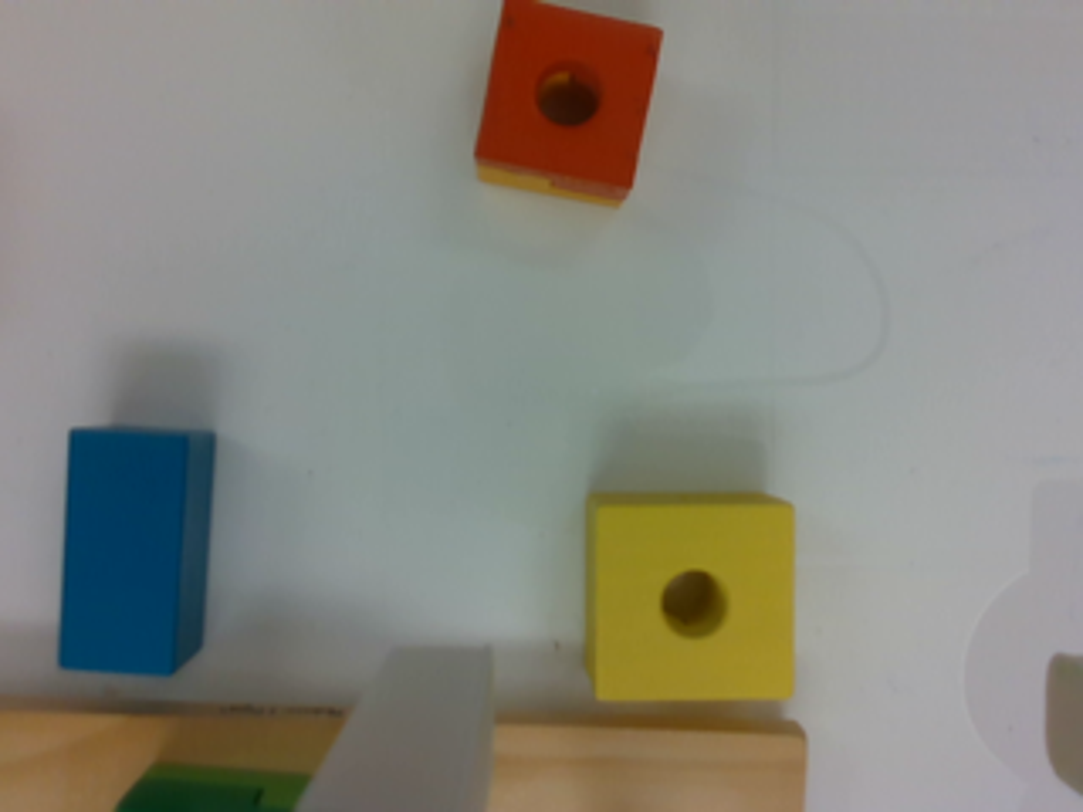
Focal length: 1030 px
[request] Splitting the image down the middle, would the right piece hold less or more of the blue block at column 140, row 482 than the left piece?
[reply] Less
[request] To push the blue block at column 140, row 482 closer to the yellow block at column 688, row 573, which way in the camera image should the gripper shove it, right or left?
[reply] Right
